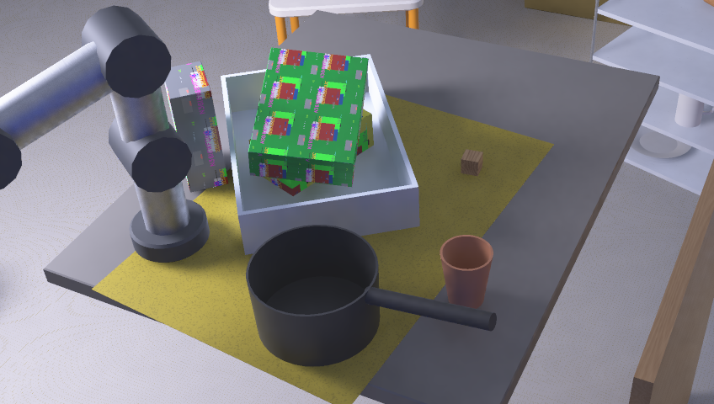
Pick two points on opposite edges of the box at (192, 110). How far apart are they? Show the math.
Physical span ~ 19.4 cm
Edges: (182, 65), (210, 186)
Span in pixels = sqrt((210 - 182)**2 + (186 - 65)**2) = 124 px
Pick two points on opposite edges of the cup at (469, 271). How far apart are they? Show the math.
Physical span ~ 6.1 cm
Edges: (442, 265), (488, 275)
Span in pixels = sqrt((488 - 442)**2 + (275 - 265)**2) = 47 px
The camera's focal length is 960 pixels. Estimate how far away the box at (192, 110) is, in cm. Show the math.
Distance from the camera = focal length * physical span / span in pixels = 960 * 19.4 / 124 = 150.2 cm
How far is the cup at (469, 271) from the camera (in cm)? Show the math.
Distance from the camera = focal length * physical span / span in pixels = 960 * 6.1 / 47 = 124.6 cm
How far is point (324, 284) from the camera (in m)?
1.34
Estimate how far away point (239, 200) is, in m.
1.38
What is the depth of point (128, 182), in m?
2.89
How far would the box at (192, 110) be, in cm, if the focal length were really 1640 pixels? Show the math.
Distance from the camera = focal length * physical span / span in pixels = 1640 * 19.4 / 124 = 256.6 cm
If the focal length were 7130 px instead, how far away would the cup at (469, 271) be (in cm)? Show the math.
Distance from the camera = focal length * physical span / span in pixels = 7130 * 6.1 / 47 = 925.4 cm
